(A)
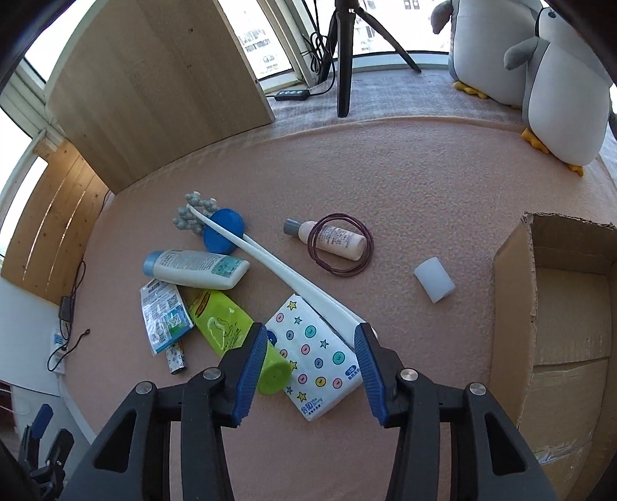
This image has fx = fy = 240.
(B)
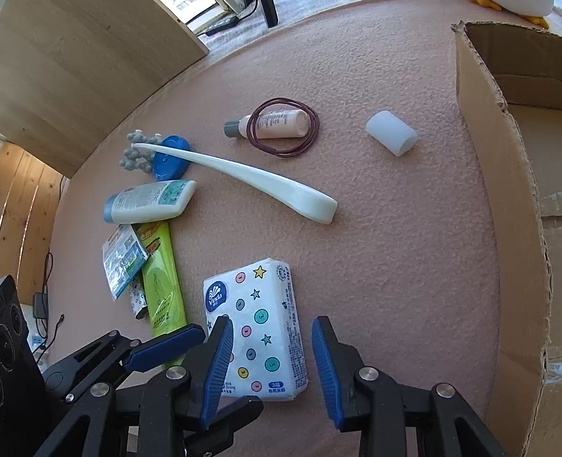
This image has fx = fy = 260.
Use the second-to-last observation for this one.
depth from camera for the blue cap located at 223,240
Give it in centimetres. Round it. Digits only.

23

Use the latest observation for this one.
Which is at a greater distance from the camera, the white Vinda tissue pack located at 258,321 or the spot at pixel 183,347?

spot at pixel 183,347

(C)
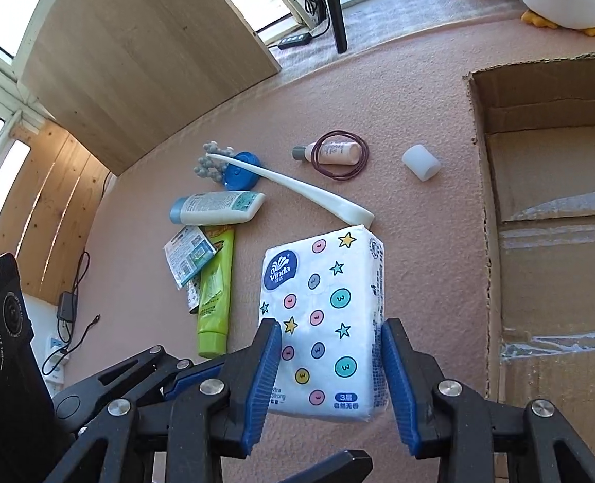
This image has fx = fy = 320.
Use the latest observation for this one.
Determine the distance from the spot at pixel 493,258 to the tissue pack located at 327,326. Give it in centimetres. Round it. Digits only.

9

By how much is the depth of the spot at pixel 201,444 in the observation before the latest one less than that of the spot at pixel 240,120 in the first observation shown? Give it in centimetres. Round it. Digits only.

23

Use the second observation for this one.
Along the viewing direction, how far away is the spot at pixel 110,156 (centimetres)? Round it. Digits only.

39

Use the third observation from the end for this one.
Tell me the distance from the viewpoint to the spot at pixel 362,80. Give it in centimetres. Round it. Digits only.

30

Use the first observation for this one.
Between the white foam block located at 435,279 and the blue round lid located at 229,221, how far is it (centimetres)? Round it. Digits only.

20

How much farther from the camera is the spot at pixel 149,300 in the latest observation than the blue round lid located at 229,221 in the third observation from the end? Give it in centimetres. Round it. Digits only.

17

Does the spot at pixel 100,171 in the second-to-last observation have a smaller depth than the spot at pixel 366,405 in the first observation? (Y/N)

N

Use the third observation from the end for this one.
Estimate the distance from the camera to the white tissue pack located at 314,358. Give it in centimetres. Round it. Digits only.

14

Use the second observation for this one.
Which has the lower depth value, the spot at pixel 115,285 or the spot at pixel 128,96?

spot at pixel 115,285

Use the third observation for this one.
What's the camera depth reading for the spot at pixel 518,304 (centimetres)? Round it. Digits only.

16

